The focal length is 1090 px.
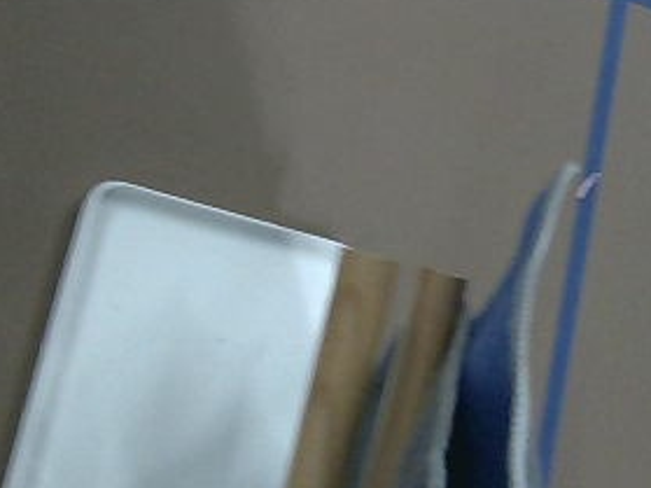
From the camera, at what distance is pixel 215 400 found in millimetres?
400

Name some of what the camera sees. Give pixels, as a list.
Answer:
- dowels [393,461]

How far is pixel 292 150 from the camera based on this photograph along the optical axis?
1.323 ft

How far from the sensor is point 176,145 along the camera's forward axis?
0.38m

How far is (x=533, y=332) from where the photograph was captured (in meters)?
0.47

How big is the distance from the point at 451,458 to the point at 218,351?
186mm

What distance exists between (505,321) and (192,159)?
0.590ft

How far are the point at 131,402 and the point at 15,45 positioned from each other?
0.420 feet

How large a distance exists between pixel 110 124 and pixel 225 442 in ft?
0.40

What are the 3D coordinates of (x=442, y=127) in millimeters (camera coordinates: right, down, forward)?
(47, -47, 433)

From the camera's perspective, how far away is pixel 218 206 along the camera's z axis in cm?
39.2

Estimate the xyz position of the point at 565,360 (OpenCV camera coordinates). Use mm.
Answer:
(106, 51, 479)

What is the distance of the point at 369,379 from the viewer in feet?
0.89

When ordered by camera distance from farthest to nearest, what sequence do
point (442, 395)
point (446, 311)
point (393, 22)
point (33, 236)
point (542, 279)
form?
point (542, 279) > point (393, 22) > point (33, 236) > point (446, 311) > point (442, 395)

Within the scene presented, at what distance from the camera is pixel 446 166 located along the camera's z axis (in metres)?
0.44

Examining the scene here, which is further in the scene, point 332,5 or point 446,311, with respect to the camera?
point 332,5

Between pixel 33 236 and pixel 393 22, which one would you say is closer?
pixel 33 236

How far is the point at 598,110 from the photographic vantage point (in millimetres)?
469
